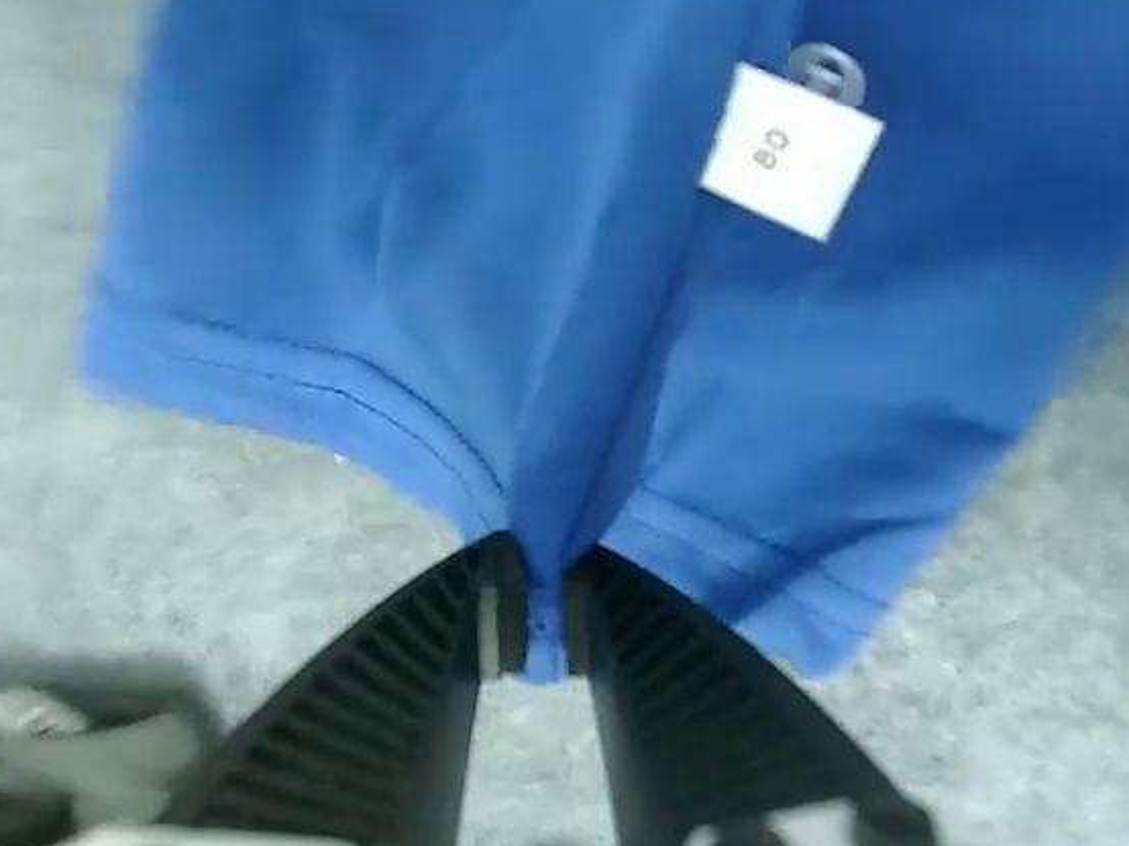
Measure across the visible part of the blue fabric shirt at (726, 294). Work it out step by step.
Actual span ≈ 18.1 cm
Opposite edges: (92, 294), (1103, 294)
Apparent span = 1103 - 92 = 1011 px
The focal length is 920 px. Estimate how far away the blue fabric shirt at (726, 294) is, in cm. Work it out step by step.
Depth = focal length × actual span / apparent span = 920 × 18.1 / 1011 = 16.5 cm
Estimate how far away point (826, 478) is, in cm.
16.5
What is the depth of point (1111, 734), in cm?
19.1
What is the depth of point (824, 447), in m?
0.163
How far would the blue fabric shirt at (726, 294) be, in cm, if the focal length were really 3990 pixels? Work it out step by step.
Depth = focal length × actual span / apparent span = 3990 × 18.1 / 1011 = 71.4 cm
